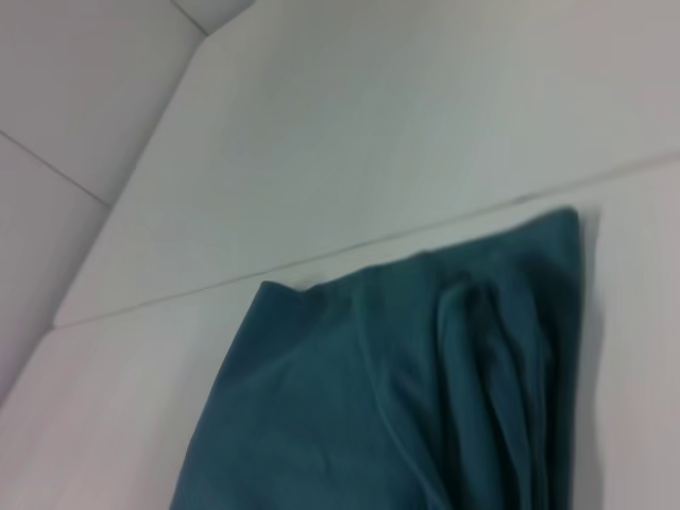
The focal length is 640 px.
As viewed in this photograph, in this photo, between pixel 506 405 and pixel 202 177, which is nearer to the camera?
pixel 506 405

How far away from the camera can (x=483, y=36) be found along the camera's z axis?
1.813 feet

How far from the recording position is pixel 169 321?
65.0 centimetres

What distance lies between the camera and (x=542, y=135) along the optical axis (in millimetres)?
432

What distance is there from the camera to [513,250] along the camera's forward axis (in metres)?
0.391

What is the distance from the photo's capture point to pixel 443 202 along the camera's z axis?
18.23 inches

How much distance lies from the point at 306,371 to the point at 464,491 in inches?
6.47

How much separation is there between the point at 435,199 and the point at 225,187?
348 millimetres

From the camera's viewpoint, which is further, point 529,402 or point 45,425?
point 45,425

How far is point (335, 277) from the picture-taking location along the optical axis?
0.499 m

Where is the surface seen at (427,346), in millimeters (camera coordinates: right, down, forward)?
(47, 52, 374)

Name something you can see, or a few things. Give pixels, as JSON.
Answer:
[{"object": "shirt", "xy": [372, 404]}]

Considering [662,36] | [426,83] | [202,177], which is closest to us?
[662,36]

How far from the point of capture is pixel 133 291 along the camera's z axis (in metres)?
0.756

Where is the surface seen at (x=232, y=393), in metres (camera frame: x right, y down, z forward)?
(-0.086, 0.102, 0.487)

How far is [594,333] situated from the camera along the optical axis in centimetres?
32.4

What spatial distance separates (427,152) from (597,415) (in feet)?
0.884

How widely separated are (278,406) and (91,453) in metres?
0.261
